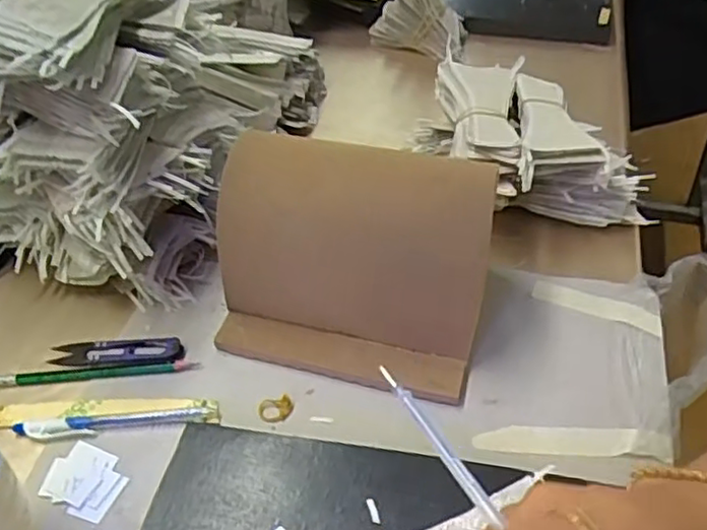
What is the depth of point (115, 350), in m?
0.50
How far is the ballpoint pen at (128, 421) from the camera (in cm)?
46.3
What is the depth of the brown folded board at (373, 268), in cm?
47.4
